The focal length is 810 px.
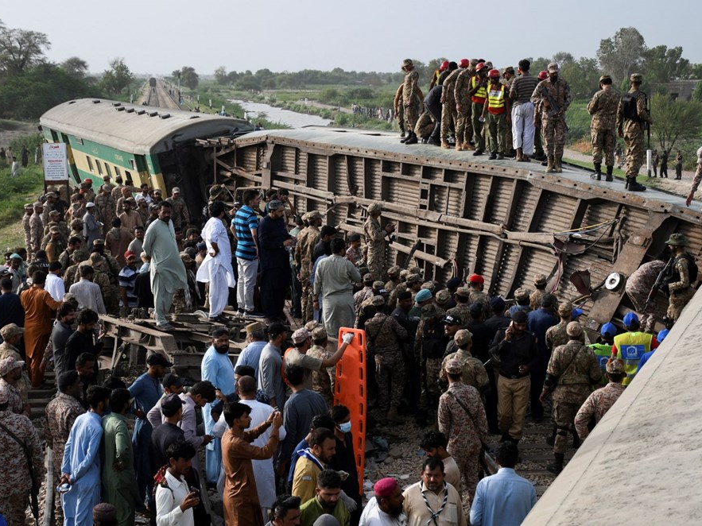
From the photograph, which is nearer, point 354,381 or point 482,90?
point 354,381

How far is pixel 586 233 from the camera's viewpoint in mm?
10979

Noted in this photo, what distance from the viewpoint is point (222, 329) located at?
8105 millimetres

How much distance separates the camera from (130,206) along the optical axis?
14.7 metres

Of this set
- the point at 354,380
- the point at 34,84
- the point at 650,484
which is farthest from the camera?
the point at 34,84

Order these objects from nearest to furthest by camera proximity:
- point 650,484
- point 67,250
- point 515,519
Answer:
point 650,484 → point 515,519 → point 67,250

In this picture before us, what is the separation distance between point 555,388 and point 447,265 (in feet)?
16.0

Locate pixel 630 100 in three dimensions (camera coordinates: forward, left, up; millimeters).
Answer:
(10737, -3734, 2170)

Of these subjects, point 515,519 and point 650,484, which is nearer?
point 650,484

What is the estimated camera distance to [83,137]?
2377 cm

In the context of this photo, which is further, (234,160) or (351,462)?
(234,160)

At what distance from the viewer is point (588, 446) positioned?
11.0 ft

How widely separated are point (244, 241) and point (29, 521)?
4.42 metres

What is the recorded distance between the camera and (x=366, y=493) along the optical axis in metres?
8.35

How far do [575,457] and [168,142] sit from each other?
1650 centimetres

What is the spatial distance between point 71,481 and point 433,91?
949cm

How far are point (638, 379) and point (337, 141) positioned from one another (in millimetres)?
12195

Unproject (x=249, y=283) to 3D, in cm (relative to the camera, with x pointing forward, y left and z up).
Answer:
(1120, 141, -28)

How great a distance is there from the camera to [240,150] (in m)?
18.2

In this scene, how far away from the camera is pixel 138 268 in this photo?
13.5m

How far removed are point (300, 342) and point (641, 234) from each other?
5.01 m

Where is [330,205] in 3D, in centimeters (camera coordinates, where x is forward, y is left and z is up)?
(1574, 40, 112)

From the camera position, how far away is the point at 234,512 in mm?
6537
